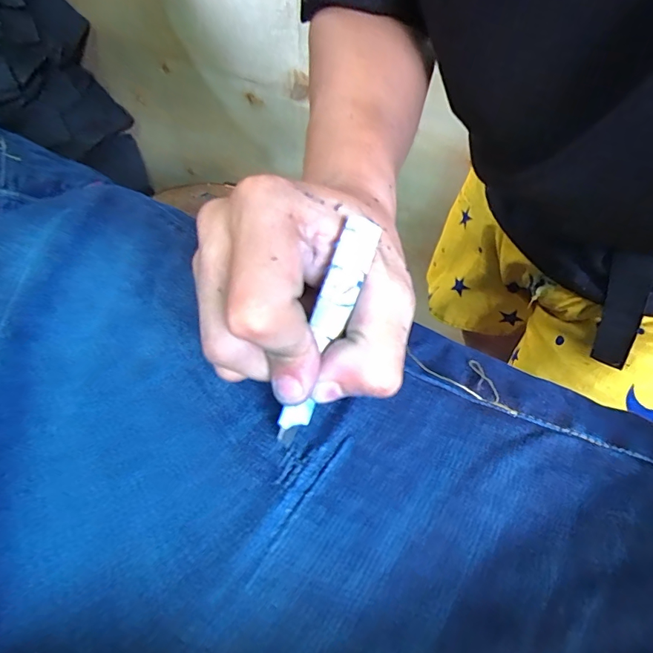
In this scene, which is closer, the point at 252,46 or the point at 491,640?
the point at 491,640

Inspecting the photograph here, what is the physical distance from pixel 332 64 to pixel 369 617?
31.9cm

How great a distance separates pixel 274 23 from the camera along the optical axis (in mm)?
886

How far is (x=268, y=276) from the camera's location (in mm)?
129

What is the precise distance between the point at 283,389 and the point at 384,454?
0.051 metres

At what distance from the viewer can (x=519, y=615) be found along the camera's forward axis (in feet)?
0.418

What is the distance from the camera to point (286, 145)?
105.4cm

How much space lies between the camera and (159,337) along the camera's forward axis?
0.664 feet

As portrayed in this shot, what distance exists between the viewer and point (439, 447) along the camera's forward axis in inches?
6.68

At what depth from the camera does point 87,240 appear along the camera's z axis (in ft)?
0.822

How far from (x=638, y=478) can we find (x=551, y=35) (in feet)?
0.657

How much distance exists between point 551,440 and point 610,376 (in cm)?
29.3

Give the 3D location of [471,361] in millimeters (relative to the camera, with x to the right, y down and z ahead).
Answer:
(71, 17, 204)

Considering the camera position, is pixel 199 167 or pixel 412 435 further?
pixel 199 167

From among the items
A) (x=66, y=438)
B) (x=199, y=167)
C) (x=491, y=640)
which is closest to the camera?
(x=491, y=640)

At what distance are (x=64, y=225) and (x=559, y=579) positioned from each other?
0.304 metres

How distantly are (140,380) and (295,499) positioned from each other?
3.48 inches

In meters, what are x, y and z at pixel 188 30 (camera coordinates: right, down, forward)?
(-0.315, -0.675, 0.948)

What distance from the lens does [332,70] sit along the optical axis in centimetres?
28.9

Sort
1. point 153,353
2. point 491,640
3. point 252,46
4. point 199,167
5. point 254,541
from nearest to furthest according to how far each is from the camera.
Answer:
point 491,640 → point 254,541 → point 153,353 → point 252,46 → point 199,167

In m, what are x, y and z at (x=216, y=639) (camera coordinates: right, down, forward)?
(-0.034, 0.096, 0.127)

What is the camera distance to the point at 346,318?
0.532ft

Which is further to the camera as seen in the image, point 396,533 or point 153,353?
point 153,353
